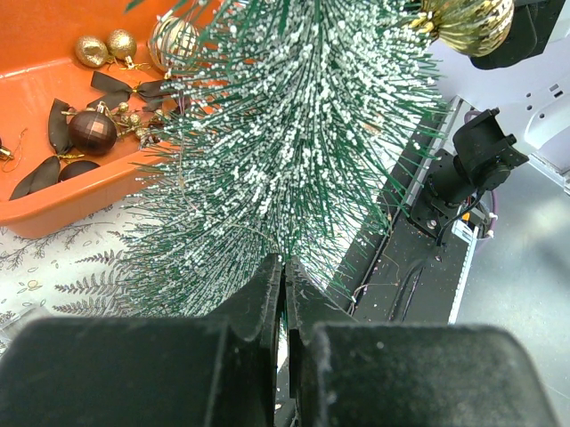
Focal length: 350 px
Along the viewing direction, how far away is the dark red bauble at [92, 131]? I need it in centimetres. 37.1 cm
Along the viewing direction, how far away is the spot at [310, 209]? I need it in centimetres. 14.0 cm
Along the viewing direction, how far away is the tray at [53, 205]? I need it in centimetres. 26.2 cm
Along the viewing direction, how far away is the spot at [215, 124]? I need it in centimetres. 12.8 cm
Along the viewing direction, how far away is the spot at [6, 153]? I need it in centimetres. 35.8 cm
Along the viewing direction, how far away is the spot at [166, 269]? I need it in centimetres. 17.6 cm
